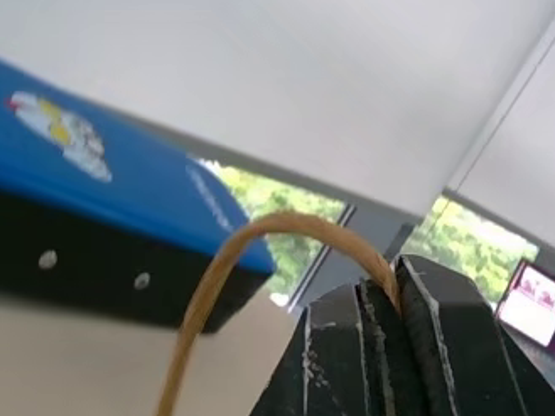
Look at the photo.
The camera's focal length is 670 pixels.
- distance from camera to the surface at (186,90): 992 millimeters
- range to the surface at (410,177): 1450 millimeters
- the surface at (139,238) vs the surface at (201,90) farther: The surface at (201,90)
- distance from the surface at (139,238) to the surface at (410,177): 1013 millimeters
- the surface at (341,149) depth value: 1264 millimeters
- distance from the surface at (93,182) to the surface at (341,149): 801 millimeters
- the surface at (108,197) camera depth: 510 millimeters
